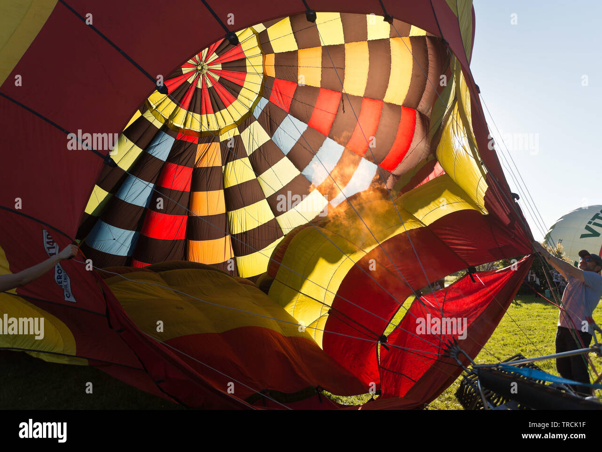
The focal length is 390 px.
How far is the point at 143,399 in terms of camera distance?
3.40 meters

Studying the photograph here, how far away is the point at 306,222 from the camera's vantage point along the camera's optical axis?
238 inches

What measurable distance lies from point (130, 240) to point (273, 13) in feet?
15.4

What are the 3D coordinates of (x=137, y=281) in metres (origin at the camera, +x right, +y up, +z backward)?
(-1.84, -0.62, -4.41)

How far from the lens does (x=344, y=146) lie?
19.6 feet

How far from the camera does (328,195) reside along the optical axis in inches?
241

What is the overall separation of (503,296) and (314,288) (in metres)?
2.08

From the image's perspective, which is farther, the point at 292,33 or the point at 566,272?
the point at 292,33

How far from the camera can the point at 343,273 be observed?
4.74 m

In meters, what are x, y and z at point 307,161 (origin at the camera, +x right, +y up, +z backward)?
(0.10, 1.02, -6.23)

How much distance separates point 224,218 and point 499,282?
14.2 feet

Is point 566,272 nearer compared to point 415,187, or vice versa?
point 566,272

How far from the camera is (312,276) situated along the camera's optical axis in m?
4.90

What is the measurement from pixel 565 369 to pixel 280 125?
15.7 feet

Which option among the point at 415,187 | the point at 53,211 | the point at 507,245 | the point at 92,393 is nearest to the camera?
the point at 53,211

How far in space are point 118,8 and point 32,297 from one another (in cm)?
227

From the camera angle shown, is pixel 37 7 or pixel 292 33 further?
pixel 292 33

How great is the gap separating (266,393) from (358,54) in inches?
167

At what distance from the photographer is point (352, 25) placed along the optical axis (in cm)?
481

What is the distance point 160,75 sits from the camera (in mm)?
2907

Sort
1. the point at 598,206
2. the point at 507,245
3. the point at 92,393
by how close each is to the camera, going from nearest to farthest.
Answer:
the point at 92,393 < the point at 507,245 < the point at 598,206

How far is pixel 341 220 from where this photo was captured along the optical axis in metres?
5.26

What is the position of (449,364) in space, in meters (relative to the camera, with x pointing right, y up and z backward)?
(1.26, -1.18, -3.32)
